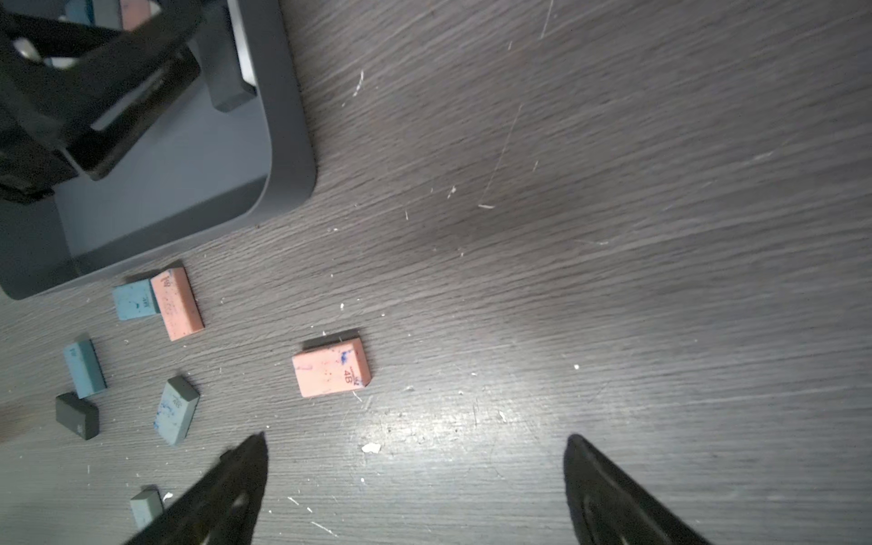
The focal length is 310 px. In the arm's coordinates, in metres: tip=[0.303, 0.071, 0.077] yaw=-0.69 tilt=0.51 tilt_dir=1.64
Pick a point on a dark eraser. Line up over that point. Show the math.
Dark eraser: pixel (77, 413)
Going straight down, the gripper lands at: (472, 366)
Offset right in the image ~ -0.362 m
Offset up in the image ~ -0.090 m
Image right, in the arm's axes = (cos(yaw), sin(yaw)) = (cos(-0.69), sin(-0.69)) = (0.771, -0.637)
Image up, in the arm's axes = (-sin(yaw), cos(yaw)) = (0.637, 0.771)
Move = offset right * image right + offset up * image up = -0.362 * (0.771, -0.637) + (-0.090) * (0.637, 0.771) = (-0.336, 0.161) m
Goal = tip + move = (0.303, 0.071) + (-0.336, 0.161) = (-0.033, 0.232) m
Distance to move = sqrt((-0.336)**2 + 0.161**2) = 0.373 m
Lined up before moving (within 0.02 m)? 0.373 >= 0.02, so no
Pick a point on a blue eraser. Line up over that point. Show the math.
Blue eraser: pixel (80, 356)
Going straight down, the gripper lands at: (472, 366)
Offset right in the image ~ -0.347 m
Offset up in the image ~ -0.038 m (measured parallel to the ground, though from here the point appears above the landing spot)
Image right, in the arm's axes = (cos(yaw), sin(yaw)) = (cos(-0.69), sin(-0.69)) = (0.771, -0.637)
Image up, in the arm's axes = (-sin(yaw), cos(yaw)) = (0.637, 0.771)
Move = offset right * image right + offset up * image up = -0.347 * (0.771, -0.637) + (-0.038) * (0.637, 0.771) = (-0.292, 0.192) m
Goal = tip + move = (0.303, 0.071) + (-0.292, 0.192) = (0.011, 0.263) m
Distance to move = sqrt((-0.292)**2 + 0.192**2) = 0.349 m
Lined up before moving (within 0.02 m)? 0.349 >= 0.02, so no
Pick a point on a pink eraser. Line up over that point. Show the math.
Pink eraser: pixel (170, 286)
Going straight down, the gripper lands at: (472, 366)
Offset right in the image ~ -0.213 m
Offset up in the image ~ 0.029 m
Image right, in the arm's axes = (cos(yaw), sin(yaw)) = (cos(-0.69), sin(-0.69)) = (0.771, -0.637)
Image up, in the arm's axes = (-sin(yaw), cos(yaw)) = (0.637, 0.771)
Move = offset right * image right + offset up * image up = -0.213 * (0.771, -0.637) + 0.029 * (0.637, 0.771) = (-0.146, 0.158) m
Goal = tip + move = (0.303, 0.071) + (-0.146, 0.158) = (0.157, 0.229) m
Distance to move = sqrt((-0.146)**2 + 0.158**2) = 0.215 m
Lined up before moving (within 0.02 m)? 0.215 >= 0.02, so no
